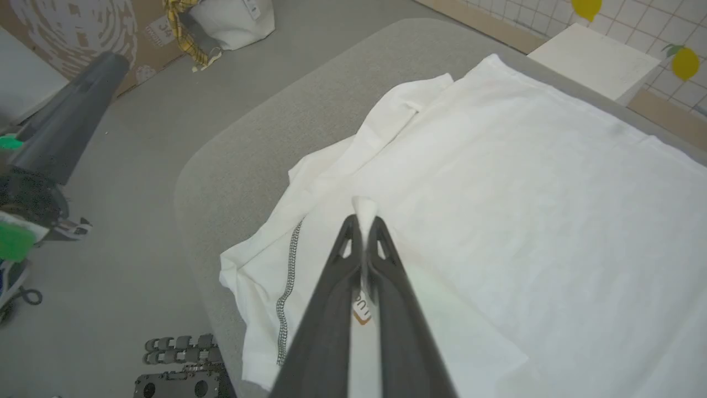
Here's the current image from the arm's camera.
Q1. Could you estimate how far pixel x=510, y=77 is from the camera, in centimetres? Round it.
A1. Around 31 centimetres.

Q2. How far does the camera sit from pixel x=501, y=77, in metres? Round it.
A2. It's about 0.31 metres away.

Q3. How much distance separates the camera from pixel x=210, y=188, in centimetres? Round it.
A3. Roughly 34 centimetres.

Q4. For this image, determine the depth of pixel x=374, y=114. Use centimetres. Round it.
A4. About 32 centimetres from the camera.

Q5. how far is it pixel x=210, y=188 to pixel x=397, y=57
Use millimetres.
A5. Around 303 millimetres, point to point.

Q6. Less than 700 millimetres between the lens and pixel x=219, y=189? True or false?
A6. true

